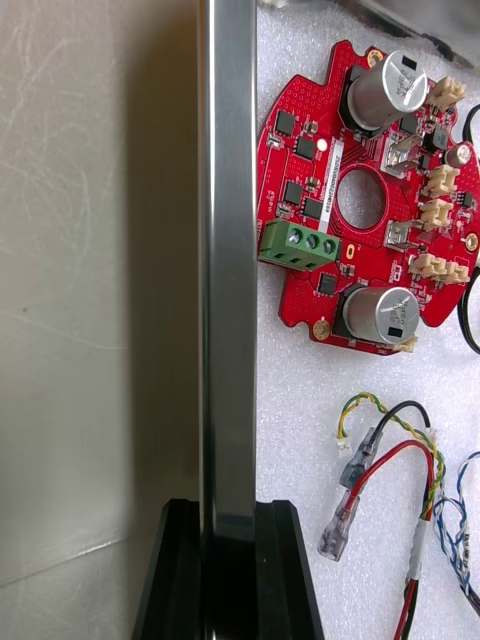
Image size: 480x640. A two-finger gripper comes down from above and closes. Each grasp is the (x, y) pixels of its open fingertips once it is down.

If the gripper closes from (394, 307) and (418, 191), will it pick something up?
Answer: No

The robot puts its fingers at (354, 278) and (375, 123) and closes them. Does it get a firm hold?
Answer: No

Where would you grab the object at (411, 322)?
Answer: [[358, 370], [383, 253]]

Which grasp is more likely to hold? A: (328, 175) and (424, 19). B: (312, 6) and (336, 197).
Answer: A

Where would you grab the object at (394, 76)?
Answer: [[355, 29], [396, 160]]

